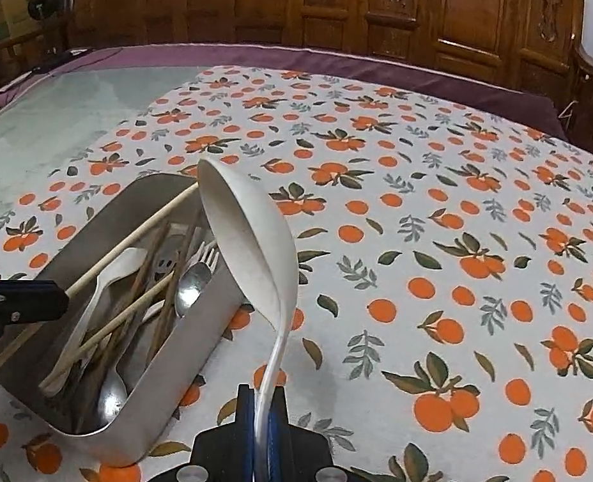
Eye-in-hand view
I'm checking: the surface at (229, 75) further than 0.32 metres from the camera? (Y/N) Y
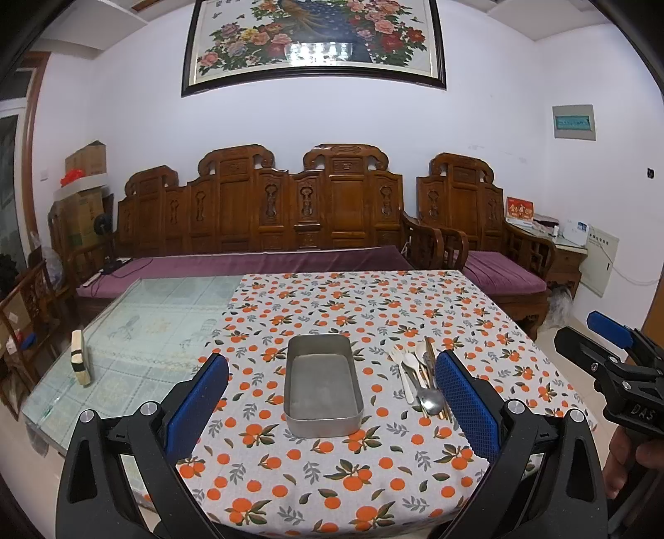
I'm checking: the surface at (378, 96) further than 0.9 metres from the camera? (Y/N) Y
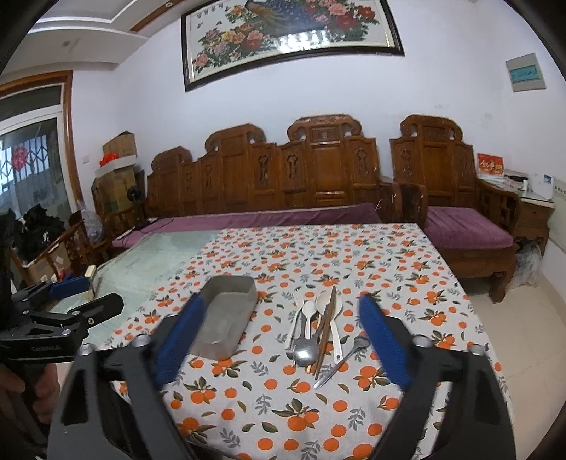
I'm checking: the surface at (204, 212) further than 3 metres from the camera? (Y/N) N
